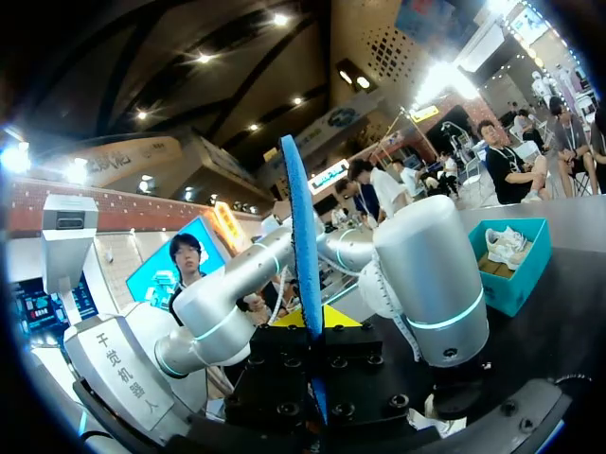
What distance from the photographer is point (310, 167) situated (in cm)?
676.9

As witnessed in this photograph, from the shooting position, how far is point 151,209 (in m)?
2.634

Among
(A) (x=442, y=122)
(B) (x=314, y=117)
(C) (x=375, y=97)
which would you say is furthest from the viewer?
(B) (x=314, y=117)

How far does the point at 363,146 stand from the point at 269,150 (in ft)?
10.981

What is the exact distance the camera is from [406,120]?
5.110 m

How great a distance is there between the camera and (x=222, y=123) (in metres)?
4.266

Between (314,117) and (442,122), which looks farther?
(314,117)

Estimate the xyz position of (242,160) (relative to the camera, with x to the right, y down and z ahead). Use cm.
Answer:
(-250.3, -245.9, 613.4)

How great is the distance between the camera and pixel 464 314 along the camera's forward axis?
14.0cm

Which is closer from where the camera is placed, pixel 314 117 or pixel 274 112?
pixel 274 112

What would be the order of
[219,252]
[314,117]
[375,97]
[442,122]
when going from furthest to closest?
[314,117], [375,97], [442,122], [219,252]

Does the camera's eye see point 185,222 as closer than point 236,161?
Yes

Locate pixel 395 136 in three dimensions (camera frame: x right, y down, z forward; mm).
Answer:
(2590, -3163, 5657)

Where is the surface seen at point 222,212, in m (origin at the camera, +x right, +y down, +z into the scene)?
(-2.509, -0.539, 4.858)

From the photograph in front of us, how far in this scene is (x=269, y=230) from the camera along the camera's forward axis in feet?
7.035

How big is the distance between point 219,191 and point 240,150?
172.9 centimetres

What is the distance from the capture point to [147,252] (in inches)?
85.76

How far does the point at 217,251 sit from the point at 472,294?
1.485 meters

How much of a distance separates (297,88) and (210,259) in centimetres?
563.2

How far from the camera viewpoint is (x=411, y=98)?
4484 millimetres

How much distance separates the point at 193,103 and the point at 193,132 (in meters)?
0.852

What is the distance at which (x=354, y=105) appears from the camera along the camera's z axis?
551.1cm

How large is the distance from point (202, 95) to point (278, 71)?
203.0cm
